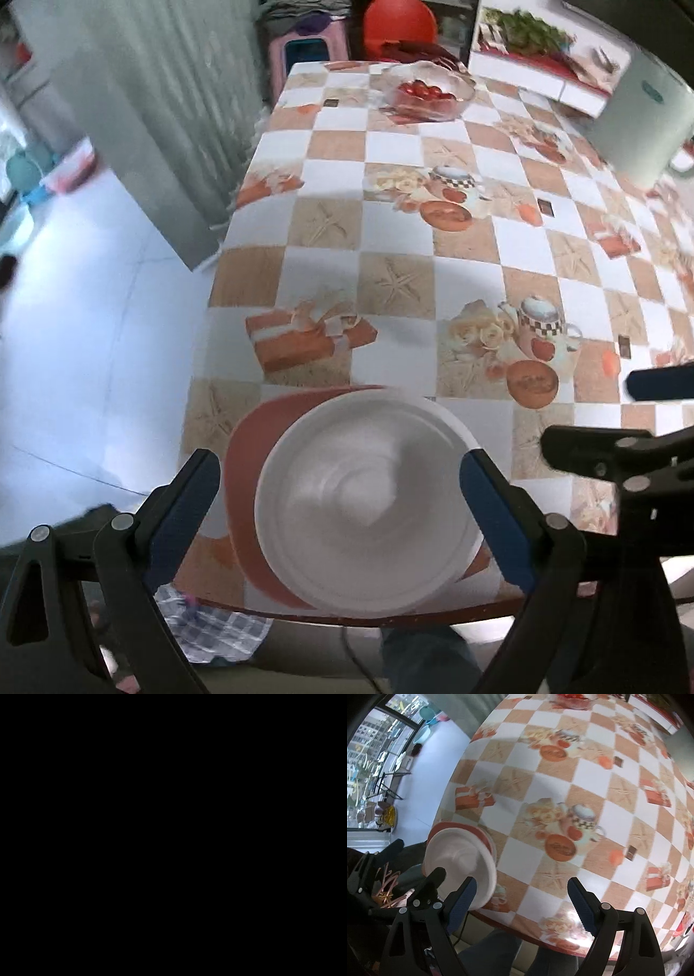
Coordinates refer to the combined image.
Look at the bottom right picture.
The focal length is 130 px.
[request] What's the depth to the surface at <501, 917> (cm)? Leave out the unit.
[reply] 23.7
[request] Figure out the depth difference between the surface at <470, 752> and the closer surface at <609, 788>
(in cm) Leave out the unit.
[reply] 6.3
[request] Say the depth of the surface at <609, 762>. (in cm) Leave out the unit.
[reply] 18.5
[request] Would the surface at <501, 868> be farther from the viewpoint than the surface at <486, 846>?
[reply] Yes.
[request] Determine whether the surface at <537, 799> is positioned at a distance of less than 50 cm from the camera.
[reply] Yes.
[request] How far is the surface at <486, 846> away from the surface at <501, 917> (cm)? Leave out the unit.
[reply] 15.4
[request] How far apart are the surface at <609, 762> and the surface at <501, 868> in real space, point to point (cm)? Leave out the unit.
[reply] 29.3
